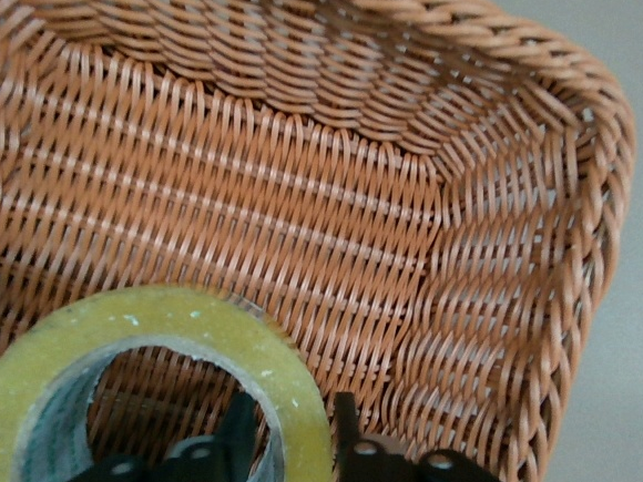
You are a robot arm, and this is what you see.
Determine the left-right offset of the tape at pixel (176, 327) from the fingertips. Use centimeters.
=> left 3.2
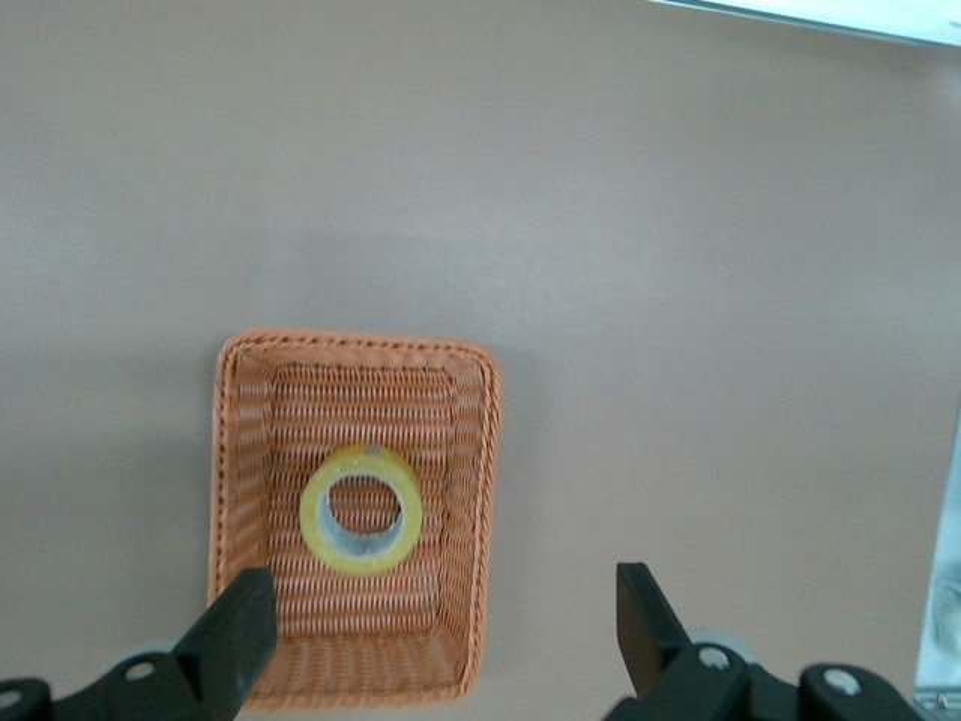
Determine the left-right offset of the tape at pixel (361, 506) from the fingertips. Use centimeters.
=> left 10.7
